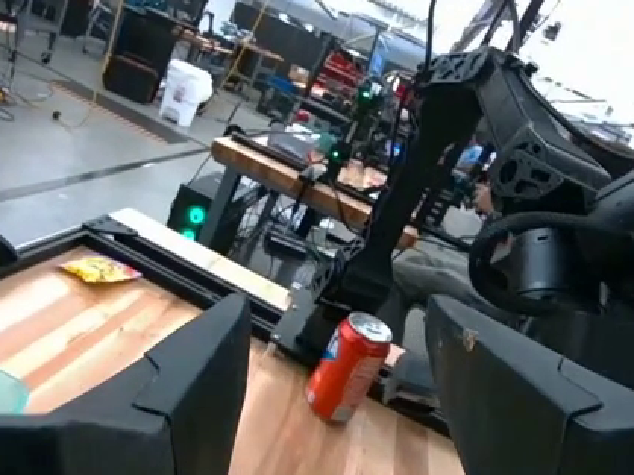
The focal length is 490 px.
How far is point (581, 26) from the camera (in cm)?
428.8
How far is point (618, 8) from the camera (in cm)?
412.9
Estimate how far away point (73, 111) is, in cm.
425.5
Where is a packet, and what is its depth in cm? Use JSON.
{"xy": [94, 269], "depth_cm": 64.4}
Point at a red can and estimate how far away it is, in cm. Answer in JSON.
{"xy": [358, 349], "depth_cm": 54.4}
